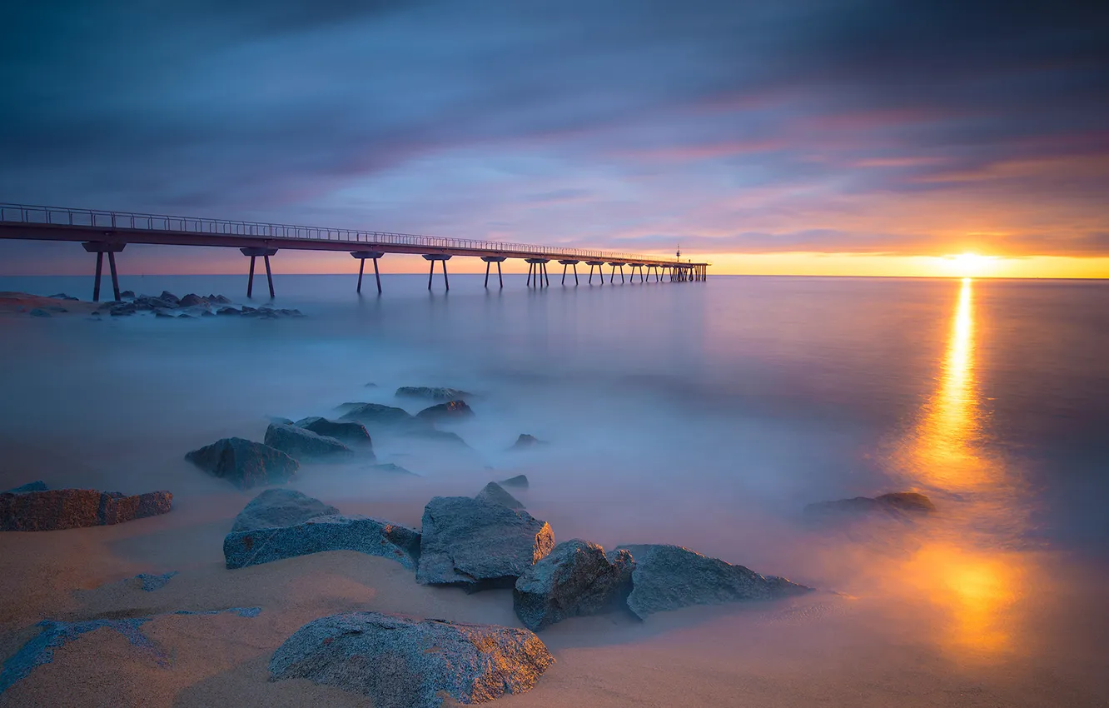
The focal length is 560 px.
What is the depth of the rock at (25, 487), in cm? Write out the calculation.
Edges: (7, 491), (47, 486)
Actual size: about 36.9 cm
Size in pixels = sqrt((47 - 7)^2 + (491 - 486)^2) = 40 px
Distance = focal length * actual size / size in pixels = 560 * 36.9 / 40 = 516.6 cm
